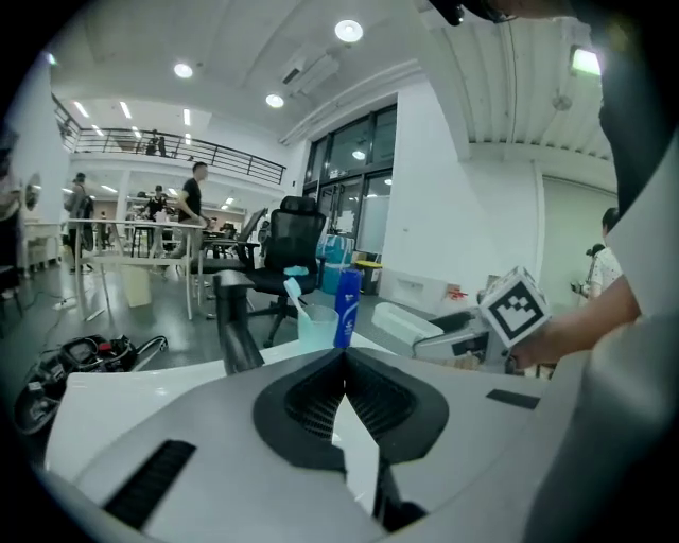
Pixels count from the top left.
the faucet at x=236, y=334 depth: 14.1 centimeters.
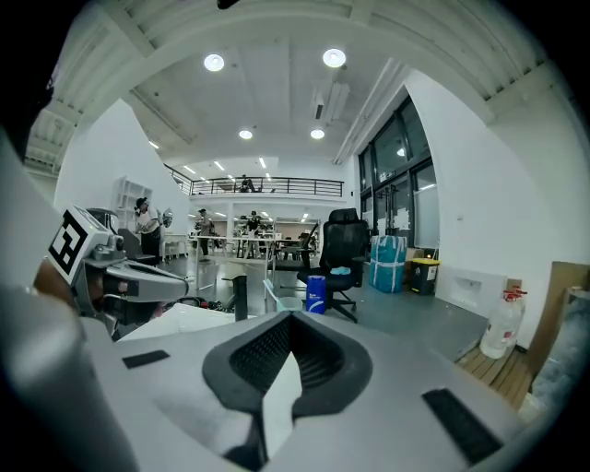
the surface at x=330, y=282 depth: 103.6 centimeters.
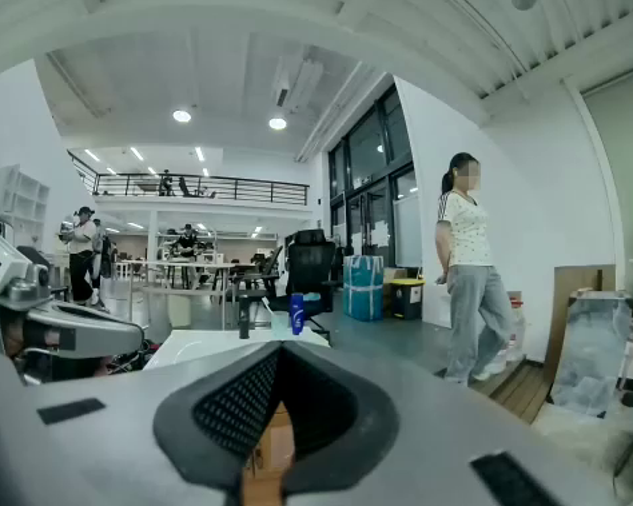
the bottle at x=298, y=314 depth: 82.8 centimeters.
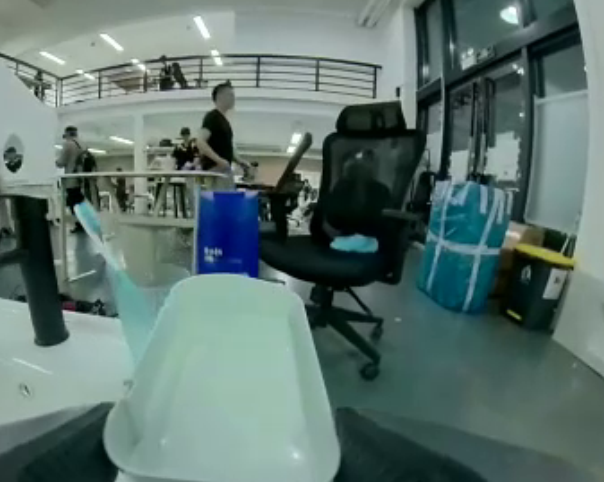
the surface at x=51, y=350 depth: 20.8 centimeters.
